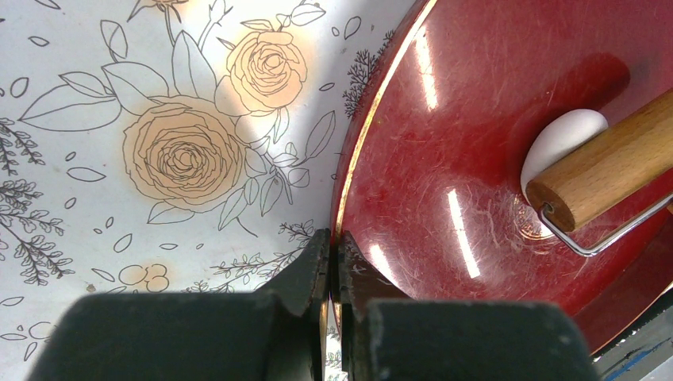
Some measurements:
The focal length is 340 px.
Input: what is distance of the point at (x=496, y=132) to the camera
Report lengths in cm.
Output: 15.4 cm
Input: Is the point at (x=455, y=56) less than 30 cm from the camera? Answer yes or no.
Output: yes
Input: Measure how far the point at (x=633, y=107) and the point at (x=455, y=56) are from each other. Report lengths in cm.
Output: 12.0 cm
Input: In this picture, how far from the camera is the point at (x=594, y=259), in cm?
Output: 21.6 cm
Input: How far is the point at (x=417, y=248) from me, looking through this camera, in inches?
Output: 6.5 in
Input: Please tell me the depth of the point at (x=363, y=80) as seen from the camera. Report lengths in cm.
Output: 13.1 cm
